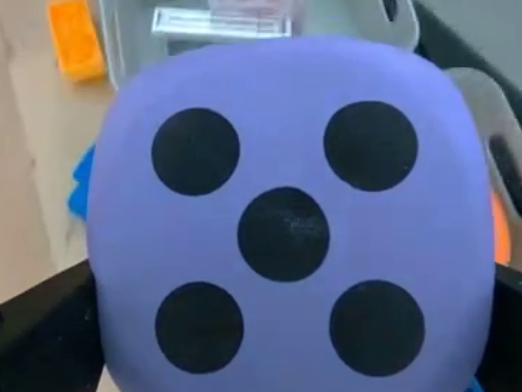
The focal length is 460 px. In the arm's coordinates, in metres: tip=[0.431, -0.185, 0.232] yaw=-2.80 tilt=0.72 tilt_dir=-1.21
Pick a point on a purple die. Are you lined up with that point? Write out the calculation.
Purple die: at (292, 223)
Spot straight below the gripper: (279, 269)
Offset right in the image ≈ 0.001 m
Offset up in the image ≈ 0.002 m
Image right, in the arm's axes = (cos(yaw), sin(yaw)) = (cos(-2.80), sin(-2.80)) = (-0.942, -0.335)
Image up, in the arm's axes = (-sin(yaw), cos(yaw)) = (0.335, -0.942)
Move = offset right × image right + offset up × image up = 0.001 × (-0.942, -0.335) + 0.002 × (0.335, -0.942) = (0.000, -0.002) m
Target = tip + move = (0.431, -0.185) + (0.000, -0.002) = (0.431, -0.187) m
Distance to move = √(0.000² + (-0.002)²) = 0.002 m
Lined up (within 0.02 m)? 0.002 < 0.02, so yes
